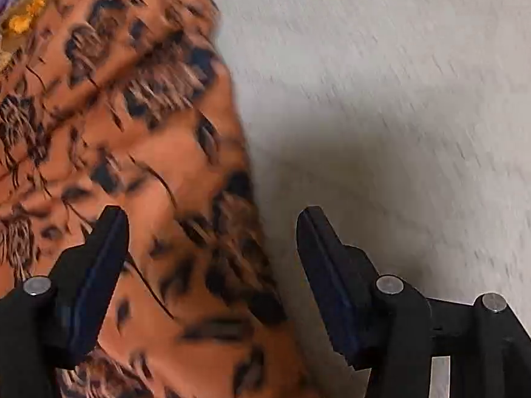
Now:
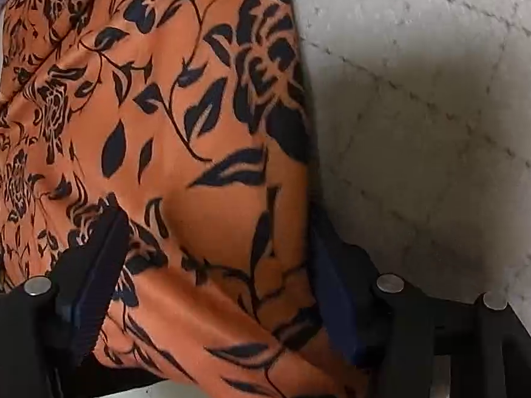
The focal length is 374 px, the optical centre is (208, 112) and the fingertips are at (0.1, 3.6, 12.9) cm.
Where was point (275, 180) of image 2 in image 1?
[254, 342]
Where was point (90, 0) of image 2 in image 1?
[47, 135]
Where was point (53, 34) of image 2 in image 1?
[9, 159]
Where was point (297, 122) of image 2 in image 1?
[269, 299]
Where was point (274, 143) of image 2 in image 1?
[250, 316]
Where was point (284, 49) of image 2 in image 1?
[252, 247]
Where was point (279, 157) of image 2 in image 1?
[256, 325]
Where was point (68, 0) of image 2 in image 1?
[24, 130]
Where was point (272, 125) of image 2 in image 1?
[247, 303]
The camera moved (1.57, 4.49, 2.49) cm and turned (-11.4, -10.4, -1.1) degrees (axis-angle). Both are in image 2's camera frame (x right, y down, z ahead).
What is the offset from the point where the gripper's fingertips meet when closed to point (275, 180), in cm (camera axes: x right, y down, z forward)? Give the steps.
In image 1: (254, 342)
Lens distortion: too large to triangulate
Estimated depth ≈ 11.6 cm
Right of the camera = (x - centre x) * depth / focal length = (275 - 208) * 11.6 / 374 = 2.1 cm
Down from the camera = (y - centre y) * depth / focal length = (180 - 112) * 11.6 / 374 = 2.1 cm
Offset = (right, down, depth) - fingertips = (2.1, 2.1, 11.6) - (0.1, 3.6, 12.9) = (2.0, -1.5, -1.3) cm
Between the fingers? maybe
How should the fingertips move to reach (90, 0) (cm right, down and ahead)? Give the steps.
In image 1: (47, 135)
Lens distortion: too large to triangulate
Estimated depth ≈ 28.4 cm
Right of the camera ≈ -9.7 cm
Down from the camera ≈ -9.1 cm
Offset = (right, down, depth) - fingertips = (-9.7, -9.1, 28.4) - (0.1, 3.6, 12.9) = (-9.8, -12.7, 15.5) cm
Between the fingers? no
